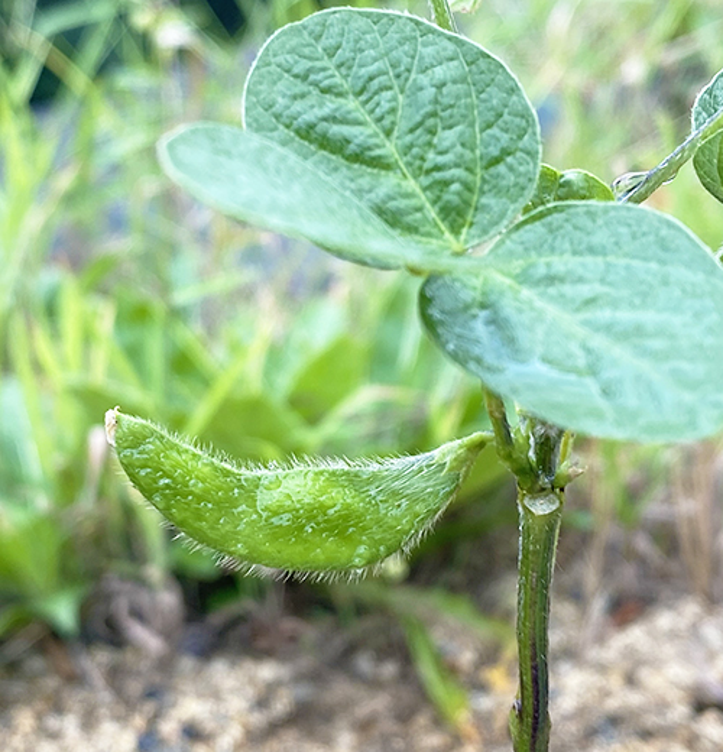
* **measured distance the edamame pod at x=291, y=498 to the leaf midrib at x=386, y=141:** 5 cm
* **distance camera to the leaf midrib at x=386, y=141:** 17 cm
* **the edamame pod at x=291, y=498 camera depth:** 19 cm
